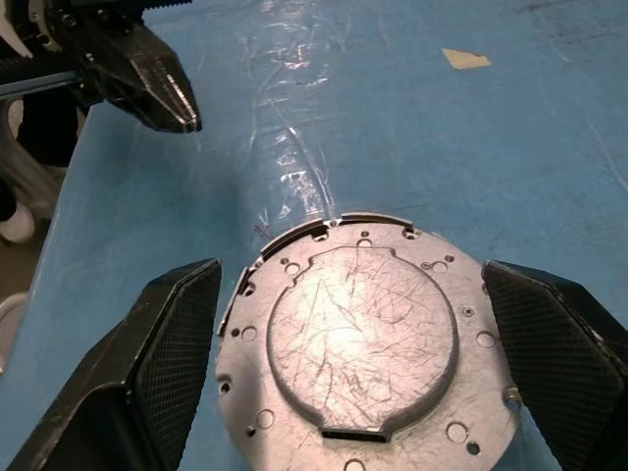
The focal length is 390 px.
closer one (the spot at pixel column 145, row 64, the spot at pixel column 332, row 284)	The spot at pixel column 332, row 284
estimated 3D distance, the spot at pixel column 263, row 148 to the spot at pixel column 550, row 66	20 centimetres
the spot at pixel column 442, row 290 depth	11 centimetres
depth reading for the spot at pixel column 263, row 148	24 centimetres
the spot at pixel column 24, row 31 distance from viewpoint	17 centimetres
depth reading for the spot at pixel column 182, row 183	23 centimetres
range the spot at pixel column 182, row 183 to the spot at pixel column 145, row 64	10 centimetres
